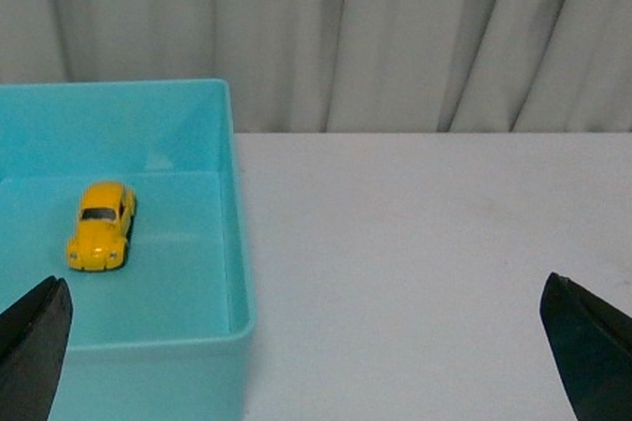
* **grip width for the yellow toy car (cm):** 4.2
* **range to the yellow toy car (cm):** 45.8
